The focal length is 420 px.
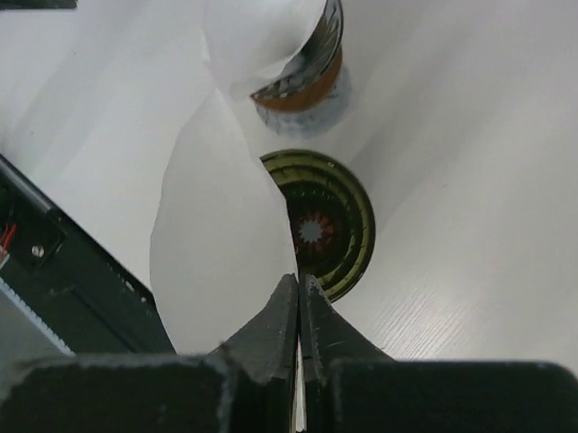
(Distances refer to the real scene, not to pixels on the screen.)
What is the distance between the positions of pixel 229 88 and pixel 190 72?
0.241 m

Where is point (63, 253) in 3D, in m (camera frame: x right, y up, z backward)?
(-0.290, -0.048, -0.542)

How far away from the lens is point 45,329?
0.545m

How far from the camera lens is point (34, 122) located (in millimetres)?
561

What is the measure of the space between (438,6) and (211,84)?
0.272m

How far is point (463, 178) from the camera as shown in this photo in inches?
17.48

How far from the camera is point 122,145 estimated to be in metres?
0.533

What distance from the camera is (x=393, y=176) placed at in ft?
1.509

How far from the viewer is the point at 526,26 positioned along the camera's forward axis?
0.436 meters

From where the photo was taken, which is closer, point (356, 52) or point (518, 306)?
point (518, 306)

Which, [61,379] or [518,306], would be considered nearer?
[61,379]

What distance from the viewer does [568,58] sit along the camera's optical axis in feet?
1.398

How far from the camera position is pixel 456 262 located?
0.442 metres

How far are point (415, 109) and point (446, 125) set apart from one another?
0.124ft

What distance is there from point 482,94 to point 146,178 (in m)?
0.400

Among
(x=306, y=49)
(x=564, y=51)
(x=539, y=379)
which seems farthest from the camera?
(x=564, y=51)

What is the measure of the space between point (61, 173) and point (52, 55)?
15.6 centimetres

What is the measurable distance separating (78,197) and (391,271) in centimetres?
40.2

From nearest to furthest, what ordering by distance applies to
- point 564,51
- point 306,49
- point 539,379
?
point 539,379, point 306,49, point 564,51

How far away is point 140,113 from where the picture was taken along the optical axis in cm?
52.8

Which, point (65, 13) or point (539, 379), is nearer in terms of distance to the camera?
point (539, 379)

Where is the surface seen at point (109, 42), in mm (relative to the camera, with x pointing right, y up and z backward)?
(-227, 220, -541)

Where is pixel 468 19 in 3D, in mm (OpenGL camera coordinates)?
(194, 212, -449)
